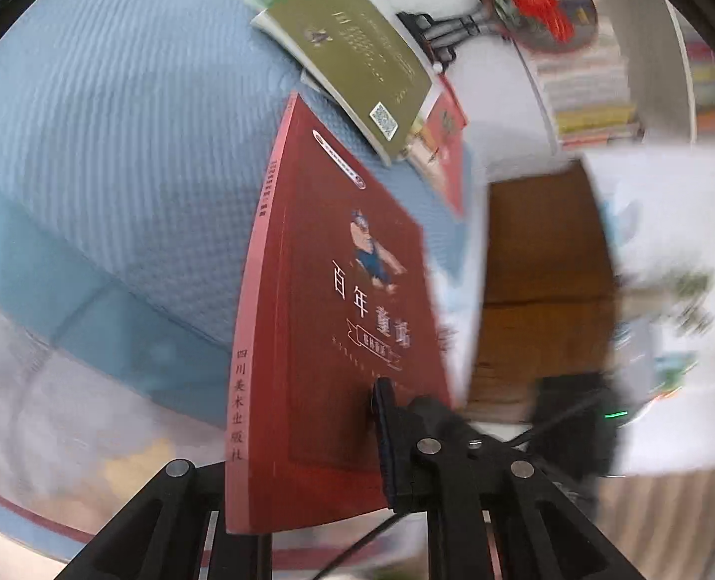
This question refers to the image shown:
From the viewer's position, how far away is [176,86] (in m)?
0.12

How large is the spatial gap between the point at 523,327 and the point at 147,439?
0.58 m

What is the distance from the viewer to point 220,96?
137 millimetres

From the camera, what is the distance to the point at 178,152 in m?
0.12

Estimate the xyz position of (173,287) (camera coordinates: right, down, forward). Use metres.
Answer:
(-0.081, -0.002, 0.119)

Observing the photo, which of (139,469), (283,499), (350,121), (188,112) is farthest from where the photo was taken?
(350,121)

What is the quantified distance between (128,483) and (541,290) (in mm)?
564

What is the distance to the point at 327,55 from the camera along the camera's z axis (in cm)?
18.6

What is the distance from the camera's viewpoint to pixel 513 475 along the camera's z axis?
0.06 metres

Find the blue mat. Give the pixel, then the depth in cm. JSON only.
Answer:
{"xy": [118, 141], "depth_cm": 9.5}

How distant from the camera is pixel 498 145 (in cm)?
58.7

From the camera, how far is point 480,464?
7.2 cm

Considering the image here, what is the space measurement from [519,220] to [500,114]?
0.761ft

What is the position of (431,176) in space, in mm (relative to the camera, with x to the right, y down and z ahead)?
(78, -121, 303)

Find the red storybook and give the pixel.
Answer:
(332,295)

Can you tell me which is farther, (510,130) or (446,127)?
(510,130)

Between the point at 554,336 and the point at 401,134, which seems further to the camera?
the point at 554,336

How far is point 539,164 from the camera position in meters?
0.58
